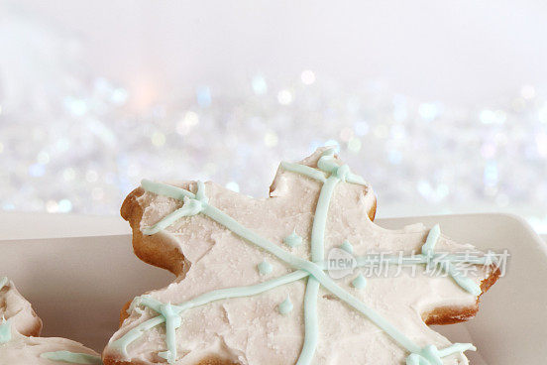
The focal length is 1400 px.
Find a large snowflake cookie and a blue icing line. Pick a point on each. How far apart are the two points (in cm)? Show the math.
Large snowflake cookie: at (299, 306), depth ≈ 31.9 cm
Blue icing line: at (288, 259), depth ≈ 32.8 cm
Difference in the image plane ≈ 1.1 cm
Depth difference = 32.8 − 31.9 = 0.9 cm
Distance = √(difference in the image plane² + depth difference²) = √(1.1² + 0.9²) = 1.4 cm
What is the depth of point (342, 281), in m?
0.325
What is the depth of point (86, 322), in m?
0.363
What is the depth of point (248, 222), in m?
0.340
